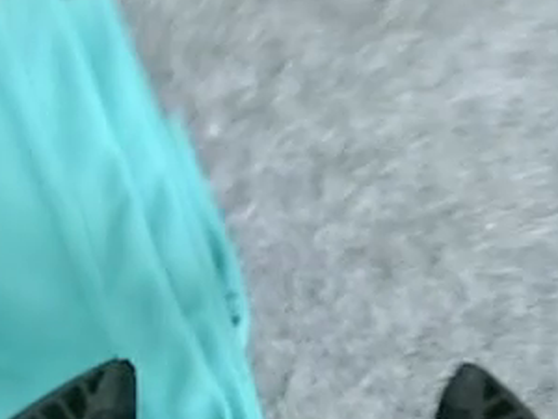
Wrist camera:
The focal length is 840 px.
pixel <359, 144> camera range (mm): 216
camera range to pixel <211, 27> (mm): 219
pixel <428, 246> distance from lens (mm): 213
farther of pixel <172, 319> and pixel <393, 40>: pixel <393, 40>
pixel <324, 51> camera distance (mm): 219
camera depth of pixel <270, 289> (mm): 210
